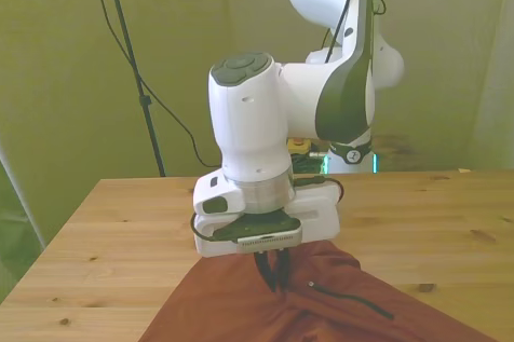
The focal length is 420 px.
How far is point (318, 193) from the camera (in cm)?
55.3
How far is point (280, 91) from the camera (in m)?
0.47
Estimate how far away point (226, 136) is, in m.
0.47
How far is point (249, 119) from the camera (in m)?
0.45
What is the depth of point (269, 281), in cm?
63.7
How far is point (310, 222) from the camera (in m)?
0.57
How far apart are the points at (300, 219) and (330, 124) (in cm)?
13.7
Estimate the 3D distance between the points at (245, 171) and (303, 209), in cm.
10.9
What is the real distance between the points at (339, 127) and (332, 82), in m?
0.05
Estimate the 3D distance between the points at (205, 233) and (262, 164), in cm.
13.9
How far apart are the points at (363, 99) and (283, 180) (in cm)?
13.5
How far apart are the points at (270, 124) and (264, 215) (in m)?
0.13
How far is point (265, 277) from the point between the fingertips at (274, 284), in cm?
3.3
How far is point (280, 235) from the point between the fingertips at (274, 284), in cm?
11.3
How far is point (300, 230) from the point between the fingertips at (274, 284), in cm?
12.5
